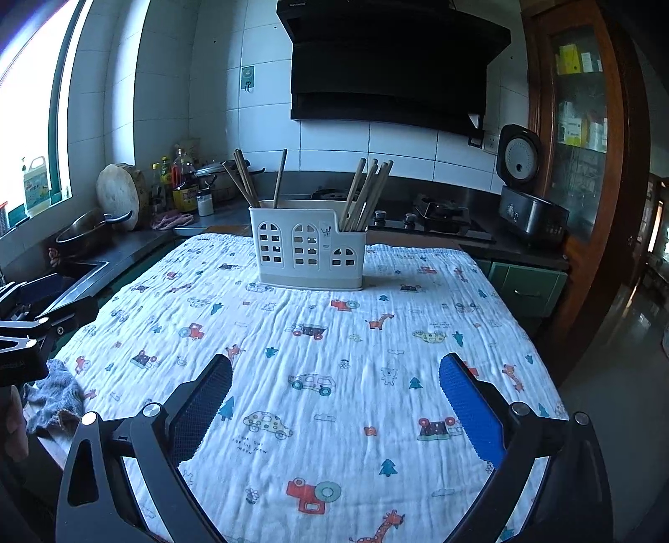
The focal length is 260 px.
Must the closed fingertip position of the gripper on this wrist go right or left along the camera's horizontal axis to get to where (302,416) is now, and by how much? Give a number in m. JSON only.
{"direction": "left", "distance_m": 0.032}

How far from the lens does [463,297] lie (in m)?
0.44

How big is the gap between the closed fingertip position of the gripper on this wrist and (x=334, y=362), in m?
0.18

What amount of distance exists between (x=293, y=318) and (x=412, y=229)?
0.58 meters

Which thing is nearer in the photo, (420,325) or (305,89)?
(420,325)

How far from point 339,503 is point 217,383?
0.548 ft

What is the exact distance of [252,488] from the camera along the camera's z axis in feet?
0.54

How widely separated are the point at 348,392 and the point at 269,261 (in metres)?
0.27

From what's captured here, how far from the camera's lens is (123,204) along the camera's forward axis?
0.73 meters

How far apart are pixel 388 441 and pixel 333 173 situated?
3.826 feet

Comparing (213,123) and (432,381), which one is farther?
(213,123)

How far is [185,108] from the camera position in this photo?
38.94 inches

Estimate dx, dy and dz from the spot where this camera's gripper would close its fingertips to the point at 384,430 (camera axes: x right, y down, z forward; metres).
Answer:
(0.050, 0.110, 0.095)

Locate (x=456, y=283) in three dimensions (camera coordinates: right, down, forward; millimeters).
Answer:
(253, -2, 487)

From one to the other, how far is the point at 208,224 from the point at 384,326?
2.482 feet

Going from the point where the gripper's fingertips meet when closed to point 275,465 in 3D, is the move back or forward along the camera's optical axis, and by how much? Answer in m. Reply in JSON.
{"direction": "forward", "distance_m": 0.059}

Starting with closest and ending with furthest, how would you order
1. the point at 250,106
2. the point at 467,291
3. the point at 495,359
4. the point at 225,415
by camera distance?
the point at 225,415, the point at 495,359, the point at 467,291, the point at 250,106

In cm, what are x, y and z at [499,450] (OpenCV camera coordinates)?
(5.0, 5.0, 5.3)

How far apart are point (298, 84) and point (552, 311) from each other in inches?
57.27

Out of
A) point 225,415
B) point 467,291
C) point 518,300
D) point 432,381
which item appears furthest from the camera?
point 518,300

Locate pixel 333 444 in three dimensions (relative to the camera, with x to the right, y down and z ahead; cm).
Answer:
(0.0, 15.2, 21.1)

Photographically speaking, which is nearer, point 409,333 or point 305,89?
point 409,333

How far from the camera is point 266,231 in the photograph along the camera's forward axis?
410 millimetres

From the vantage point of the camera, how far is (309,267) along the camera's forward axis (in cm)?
43.3

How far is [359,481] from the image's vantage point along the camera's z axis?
177mm

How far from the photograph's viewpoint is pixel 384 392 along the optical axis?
266mm

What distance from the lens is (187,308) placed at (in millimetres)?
386
